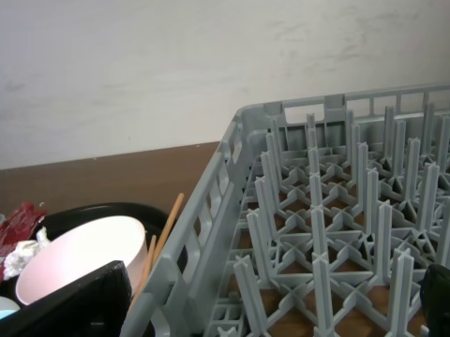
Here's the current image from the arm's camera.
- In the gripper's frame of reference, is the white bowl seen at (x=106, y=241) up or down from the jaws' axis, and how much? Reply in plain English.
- The up/down offset of the white bowl seen at (x=106, y=241) from the tool axis, in gripper coordinates, is 6.1 inches down.
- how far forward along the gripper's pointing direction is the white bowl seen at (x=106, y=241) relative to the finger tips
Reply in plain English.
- In the gripper's forward direction, the gap from the tips to the white bowl seen at (x=106, y=241) measures 8.4 inches.
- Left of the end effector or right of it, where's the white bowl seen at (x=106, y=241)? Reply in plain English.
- In the photo, the white bowl seen at (x=106, y=241) is found to the left of the gripper.
